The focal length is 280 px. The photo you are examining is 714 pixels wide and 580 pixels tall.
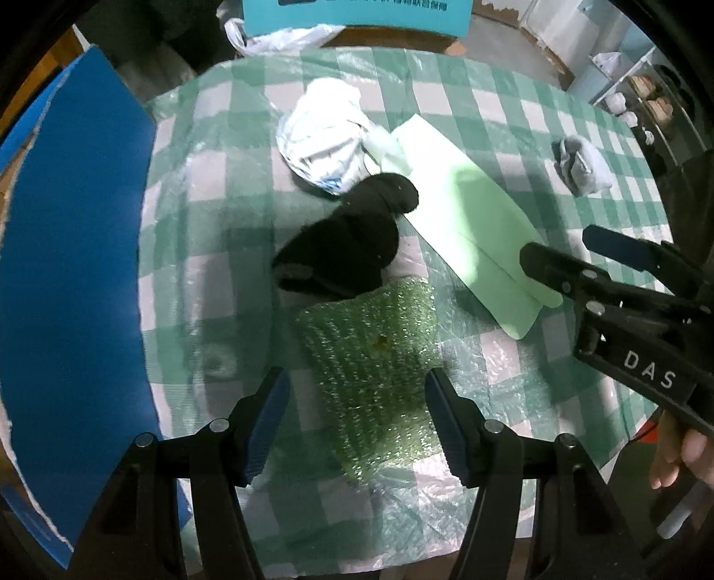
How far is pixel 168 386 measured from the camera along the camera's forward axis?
12.9cm

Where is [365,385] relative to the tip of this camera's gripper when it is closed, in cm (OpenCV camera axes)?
(0.5, 0.7, 0.0)

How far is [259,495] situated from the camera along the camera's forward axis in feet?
0.394

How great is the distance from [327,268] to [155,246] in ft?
0.388

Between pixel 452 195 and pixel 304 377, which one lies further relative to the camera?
pixel 452 195

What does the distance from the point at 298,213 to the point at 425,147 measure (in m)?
0.103

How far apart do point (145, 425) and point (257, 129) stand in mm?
202

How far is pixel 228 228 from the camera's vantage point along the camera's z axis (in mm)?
139

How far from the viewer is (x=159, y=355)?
131mm

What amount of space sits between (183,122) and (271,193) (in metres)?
0.104

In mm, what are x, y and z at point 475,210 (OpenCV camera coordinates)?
(85, -64, 172)

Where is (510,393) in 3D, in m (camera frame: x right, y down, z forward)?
(0.106, 0.064, 0.158)

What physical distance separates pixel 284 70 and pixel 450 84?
14.0 centimetres

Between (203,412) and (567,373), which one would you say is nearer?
(203,412)

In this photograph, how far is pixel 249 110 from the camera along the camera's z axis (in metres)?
0.146

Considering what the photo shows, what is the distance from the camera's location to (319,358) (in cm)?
13.4

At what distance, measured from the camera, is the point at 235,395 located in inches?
5.05

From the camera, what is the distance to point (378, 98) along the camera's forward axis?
168 millimetres

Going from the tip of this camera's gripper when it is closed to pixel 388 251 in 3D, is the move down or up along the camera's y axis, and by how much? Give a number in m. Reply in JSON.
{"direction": "up", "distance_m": 0.058}

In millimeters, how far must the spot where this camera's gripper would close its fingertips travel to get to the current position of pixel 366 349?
12

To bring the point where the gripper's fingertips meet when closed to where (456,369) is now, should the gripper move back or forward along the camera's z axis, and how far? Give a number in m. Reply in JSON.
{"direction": "forward", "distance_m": 0.028}

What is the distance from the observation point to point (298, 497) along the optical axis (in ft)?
0.412

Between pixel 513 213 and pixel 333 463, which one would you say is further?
pixel 513 213

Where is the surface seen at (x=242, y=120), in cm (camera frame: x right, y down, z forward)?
(-7.6, -12.2, 14.4)

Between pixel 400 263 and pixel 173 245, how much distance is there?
138 millimetres
